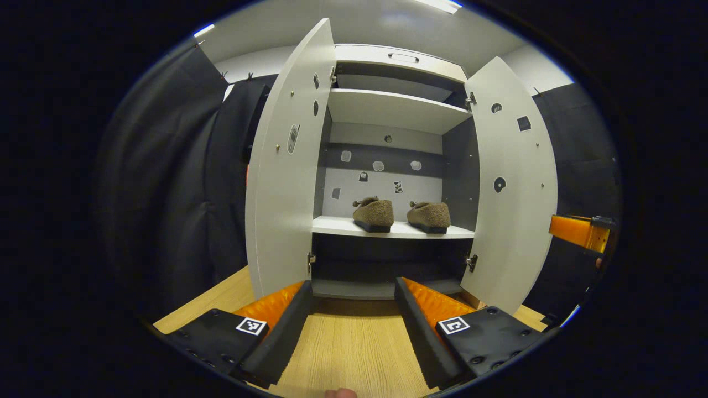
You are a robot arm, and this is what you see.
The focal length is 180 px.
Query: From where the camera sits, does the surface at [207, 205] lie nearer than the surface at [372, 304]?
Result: no
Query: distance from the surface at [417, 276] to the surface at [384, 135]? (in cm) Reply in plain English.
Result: Just about 66.2 cm.
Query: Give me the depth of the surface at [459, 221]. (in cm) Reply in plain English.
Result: Close to 56.3 cm.
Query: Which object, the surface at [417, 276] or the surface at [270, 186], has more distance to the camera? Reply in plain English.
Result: The surface at [417, 276] is farther.
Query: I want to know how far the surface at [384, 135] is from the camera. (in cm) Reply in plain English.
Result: It's about 69.4 cm away.
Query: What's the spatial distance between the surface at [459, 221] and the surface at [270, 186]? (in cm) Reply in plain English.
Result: Looks like 62.1 cm.
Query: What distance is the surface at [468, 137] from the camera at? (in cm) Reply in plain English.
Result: It's roughly 49.3 cm from the lens.
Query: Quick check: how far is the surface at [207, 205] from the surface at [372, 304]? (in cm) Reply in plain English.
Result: Best guess: 97.8 cm.
